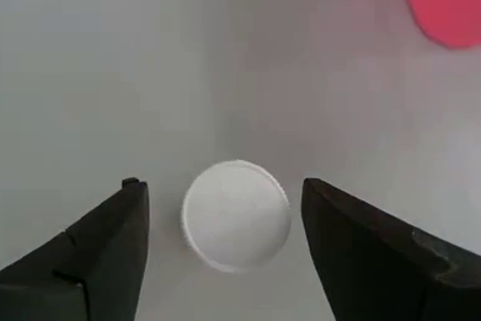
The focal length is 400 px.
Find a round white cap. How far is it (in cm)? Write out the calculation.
Pixel: (235, 215)
Endpoints: (197, 254), (273, 178)
Apparent size = √((273 − 197)² + (254 − 178)²) = 107 px
Real size ≈ 2.6 cm
Distance from the camera = focal length × real size ÷ apparent size = 400 × 2.6 ÷ 107 = 9.7 cm
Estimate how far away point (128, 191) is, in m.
0.098
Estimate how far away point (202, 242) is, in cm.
9.5
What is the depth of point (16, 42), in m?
0.164
